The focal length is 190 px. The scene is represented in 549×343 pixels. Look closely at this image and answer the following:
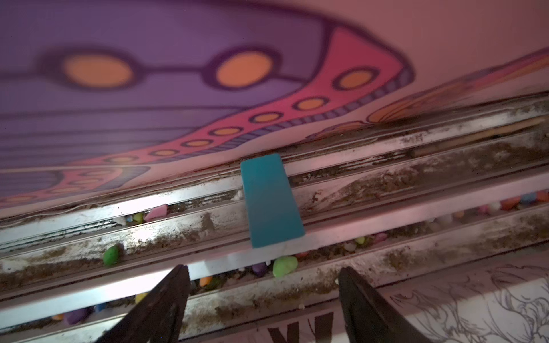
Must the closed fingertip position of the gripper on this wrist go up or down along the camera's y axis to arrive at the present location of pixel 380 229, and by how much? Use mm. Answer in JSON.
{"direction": "up", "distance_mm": 18}

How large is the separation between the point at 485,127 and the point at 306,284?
156mm

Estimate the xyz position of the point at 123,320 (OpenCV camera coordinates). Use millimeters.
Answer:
(-46, 46, 62)

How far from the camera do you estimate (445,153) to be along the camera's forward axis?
0.131 metres

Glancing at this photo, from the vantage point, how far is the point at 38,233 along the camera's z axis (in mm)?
122

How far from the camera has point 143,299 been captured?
70 millimetres

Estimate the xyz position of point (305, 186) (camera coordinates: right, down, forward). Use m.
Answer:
(0.026, 0.011, 0.125)

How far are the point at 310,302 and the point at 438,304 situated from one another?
0.065 metres

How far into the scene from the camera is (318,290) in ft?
0.340

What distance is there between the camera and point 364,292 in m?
0.076

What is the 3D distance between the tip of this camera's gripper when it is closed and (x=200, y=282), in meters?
0.038

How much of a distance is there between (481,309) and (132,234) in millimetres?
200

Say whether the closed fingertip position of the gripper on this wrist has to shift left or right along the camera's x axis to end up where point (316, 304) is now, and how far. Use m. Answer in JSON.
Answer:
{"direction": "right", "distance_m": 0.027}

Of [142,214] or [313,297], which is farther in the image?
[142,214]

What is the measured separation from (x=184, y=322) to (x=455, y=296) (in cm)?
14.2

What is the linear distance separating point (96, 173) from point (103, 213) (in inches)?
2.16

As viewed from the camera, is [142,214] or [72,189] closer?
[72,189]

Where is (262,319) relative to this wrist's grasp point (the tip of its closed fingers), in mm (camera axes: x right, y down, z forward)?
(-1, 25, 7)

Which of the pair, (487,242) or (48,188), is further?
(487,242)

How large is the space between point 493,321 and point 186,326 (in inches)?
6.36

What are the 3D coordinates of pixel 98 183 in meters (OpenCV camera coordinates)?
(-0.086, 0.007, 0.099)

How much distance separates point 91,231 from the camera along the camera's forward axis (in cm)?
12.4

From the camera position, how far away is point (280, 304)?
102 mm

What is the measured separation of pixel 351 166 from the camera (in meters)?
0.131

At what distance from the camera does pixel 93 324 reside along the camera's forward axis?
0.102 meters
